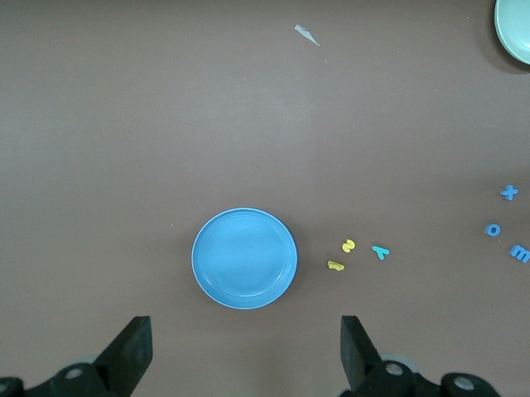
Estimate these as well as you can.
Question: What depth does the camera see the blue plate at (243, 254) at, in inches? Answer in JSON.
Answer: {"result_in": 24.5}

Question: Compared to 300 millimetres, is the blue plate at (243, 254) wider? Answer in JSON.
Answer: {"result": false}

